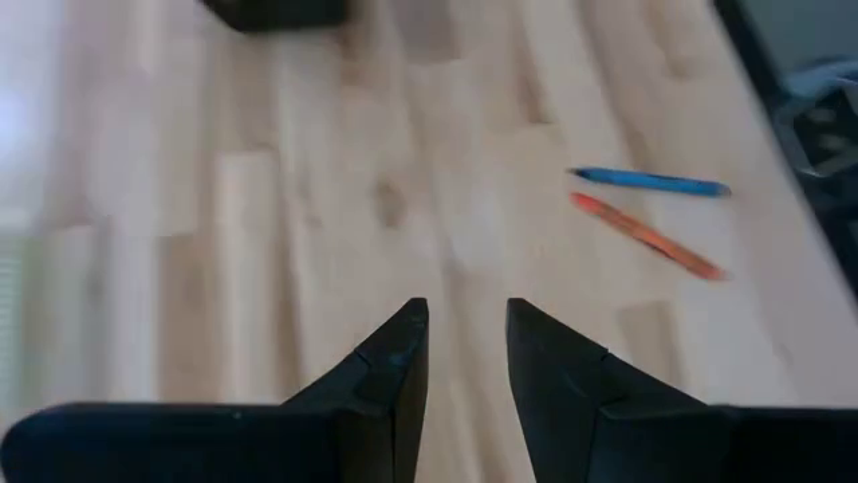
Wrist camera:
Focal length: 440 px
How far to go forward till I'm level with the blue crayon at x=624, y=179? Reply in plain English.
0.171 meters ahead.
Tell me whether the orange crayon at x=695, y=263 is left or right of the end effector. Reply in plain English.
Easy: right.
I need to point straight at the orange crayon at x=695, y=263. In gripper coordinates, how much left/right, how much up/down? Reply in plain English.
Shift 0.145 meters to the right and 0.042 meters down.
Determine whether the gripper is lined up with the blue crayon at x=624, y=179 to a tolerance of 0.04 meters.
nope
